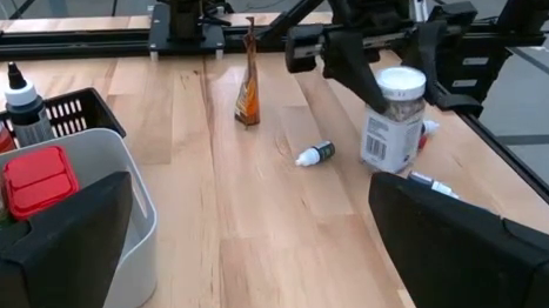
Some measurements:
[request] How far back from the lens is the grey bin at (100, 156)? Round it. Say it as you would aloud.
[reply] fourteen inches
[request] How far are the pincers' tips from the black basket at (79, 111)? Round it. Say it as you would aloud.
[reply] fifteen inches
[request] How far left/right must the TCP travel to sit in line with the grey bin? Round it. Say it as you would aloud.
[reply] left by five inches
